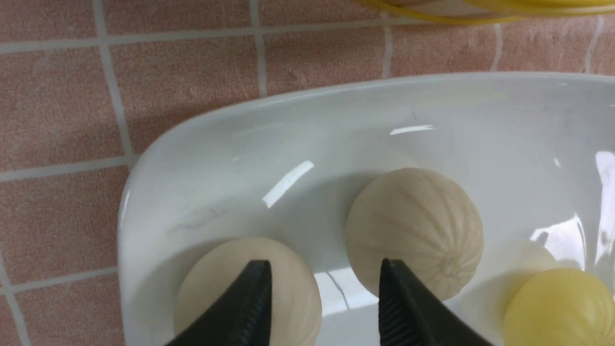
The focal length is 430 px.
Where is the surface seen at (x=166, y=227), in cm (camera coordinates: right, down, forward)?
(-4.7, 1.6, 14.2)

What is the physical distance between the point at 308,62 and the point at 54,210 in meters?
0.10

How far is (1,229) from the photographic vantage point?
145 mm

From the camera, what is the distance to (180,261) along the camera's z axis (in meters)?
0.15

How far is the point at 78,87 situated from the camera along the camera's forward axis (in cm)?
13.9

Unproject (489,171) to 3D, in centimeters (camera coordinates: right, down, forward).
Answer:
(7.7, -0.3, 18.6)

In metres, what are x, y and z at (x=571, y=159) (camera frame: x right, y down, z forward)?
(0.120, -0.009, 0.199)

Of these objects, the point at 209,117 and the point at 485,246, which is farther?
the point at 485,246

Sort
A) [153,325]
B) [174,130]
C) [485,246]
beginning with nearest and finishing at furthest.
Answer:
1. [174,130]
2. [153,325]
3. [485,246]

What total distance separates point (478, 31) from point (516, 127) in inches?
1.65

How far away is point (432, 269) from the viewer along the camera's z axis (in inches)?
5.66

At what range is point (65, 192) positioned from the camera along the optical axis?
148 millimetres

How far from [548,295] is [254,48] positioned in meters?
0.16

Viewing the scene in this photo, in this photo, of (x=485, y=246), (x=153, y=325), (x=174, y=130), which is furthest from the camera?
(x=485, y=246)

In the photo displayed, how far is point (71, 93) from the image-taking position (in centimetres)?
13.9

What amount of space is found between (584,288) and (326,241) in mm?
115

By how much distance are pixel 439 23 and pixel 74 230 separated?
0.500ft

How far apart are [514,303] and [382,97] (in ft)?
0.39

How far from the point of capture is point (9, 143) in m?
0.14

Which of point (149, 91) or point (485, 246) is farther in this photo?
point (485, 246)

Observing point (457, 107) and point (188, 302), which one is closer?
point (188, 302)

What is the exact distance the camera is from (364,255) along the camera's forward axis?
15.3 centimetres

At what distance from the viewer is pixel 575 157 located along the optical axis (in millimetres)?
201
